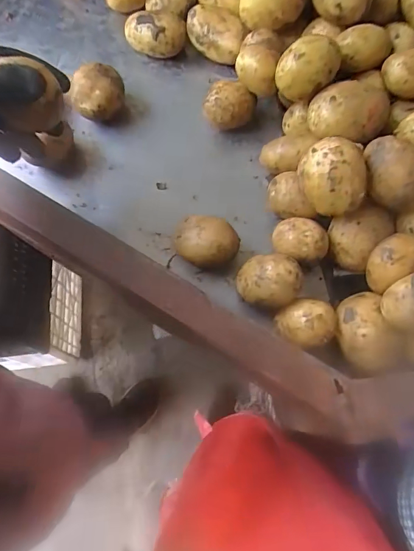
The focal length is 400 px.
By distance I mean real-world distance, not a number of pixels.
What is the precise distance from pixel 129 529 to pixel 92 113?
0.918m

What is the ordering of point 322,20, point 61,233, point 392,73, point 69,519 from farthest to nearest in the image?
point 69,519 → point 322,20 → point 392,73 → point 61,233

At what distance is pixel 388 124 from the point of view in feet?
1.330

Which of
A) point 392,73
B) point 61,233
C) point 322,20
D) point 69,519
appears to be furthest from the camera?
point 69,519

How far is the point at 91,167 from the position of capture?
1.477ft

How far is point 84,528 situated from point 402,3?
1.144 metres

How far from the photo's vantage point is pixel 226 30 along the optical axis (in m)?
0.455

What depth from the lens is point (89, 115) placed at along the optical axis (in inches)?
17.86

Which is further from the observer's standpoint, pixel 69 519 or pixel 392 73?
pixel 69 519

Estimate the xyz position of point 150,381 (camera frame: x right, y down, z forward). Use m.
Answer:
(-0.142, 0.265, 0.992)

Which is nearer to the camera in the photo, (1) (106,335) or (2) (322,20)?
(2) (322,20)

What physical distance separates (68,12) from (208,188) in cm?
32.9

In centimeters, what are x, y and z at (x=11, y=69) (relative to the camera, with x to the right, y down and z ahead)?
(-14.6, -15.5, 29.8)

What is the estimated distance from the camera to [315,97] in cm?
38.6

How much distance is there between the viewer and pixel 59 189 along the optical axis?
0.448 metres

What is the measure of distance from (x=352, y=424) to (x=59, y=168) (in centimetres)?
39.4

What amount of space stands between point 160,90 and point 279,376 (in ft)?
1.189

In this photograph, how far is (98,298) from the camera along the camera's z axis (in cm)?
105.7

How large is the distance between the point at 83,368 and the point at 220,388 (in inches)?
14.09

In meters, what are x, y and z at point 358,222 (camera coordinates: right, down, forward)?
(0.140, -0.049, 0.367)

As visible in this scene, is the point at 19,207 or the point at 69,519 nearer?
the point at 19,207

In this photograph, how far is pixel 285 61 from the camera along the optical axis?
1.230 feet

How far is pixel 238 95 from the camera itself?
430 mm
